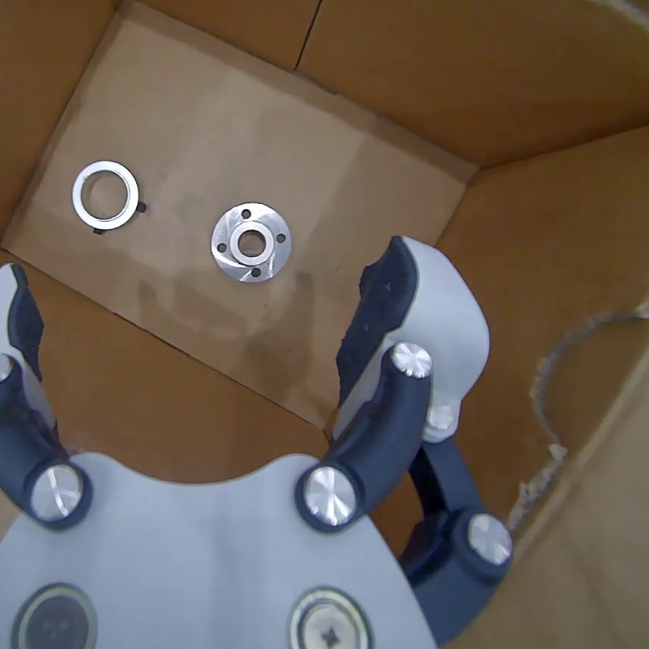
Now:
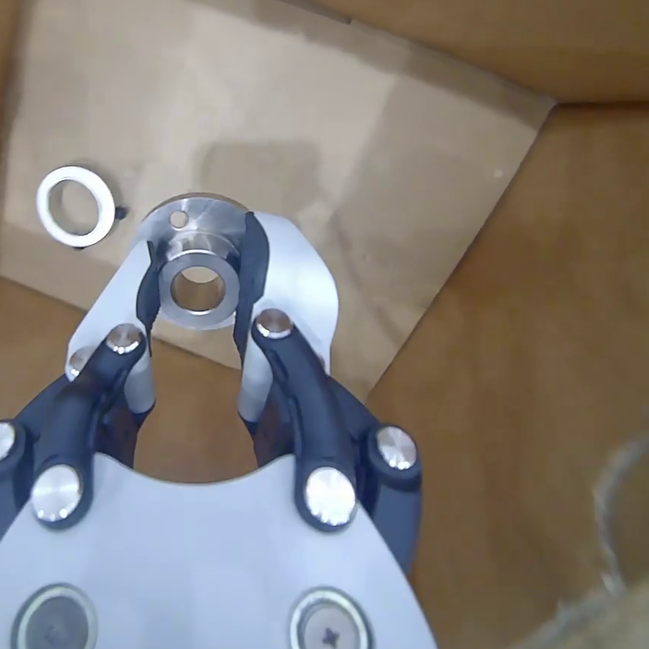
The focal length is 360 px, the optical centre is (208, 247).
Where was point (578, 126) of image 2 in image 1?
[493, 177]
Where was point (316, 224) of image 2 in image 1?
[299, 238]
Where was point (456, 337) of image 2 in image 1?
hidden
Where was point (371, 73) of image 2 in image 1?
[348, 131]
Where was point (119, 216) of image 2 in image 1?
[140, 209]
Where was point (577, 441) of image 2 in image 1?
[504, 361]
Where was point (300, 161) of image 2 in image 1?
[291, 186]
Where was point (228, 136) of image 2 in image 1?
[239, 160]
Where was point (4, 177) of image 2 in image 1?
[45, 167]
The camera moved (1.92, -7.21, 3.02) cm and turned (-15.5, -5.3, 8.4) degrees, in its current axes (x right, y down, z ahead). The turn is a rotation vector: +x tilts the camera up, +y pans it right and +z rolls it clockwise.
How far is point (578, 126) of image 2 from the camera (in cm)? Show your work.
Match in image 1: (493, 177)
Lens distortion: too large to triangulate
Depth by eye: about 15.0 cm
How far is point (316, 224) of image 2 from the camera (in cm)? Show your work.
Match in image 1: (299, 238)
Lens distortion: small
With the camera's turn undone = (299, 238) rotated by (15.5, 5.3, -8.4) degrees = (331, 119)
Disparity in y = 119 - 224 = -105 px
Pixels from centre = 119 - 247 = -128 px
Depth = (focal length * move down - pixels from centre * move ahead) / disparity = (360 * (-7.21) - (-128) * 3.02) / (-105) = (-2595.6 - (-386.56)) / (-105) = -2209.04 / (-105) = 21.0 cm
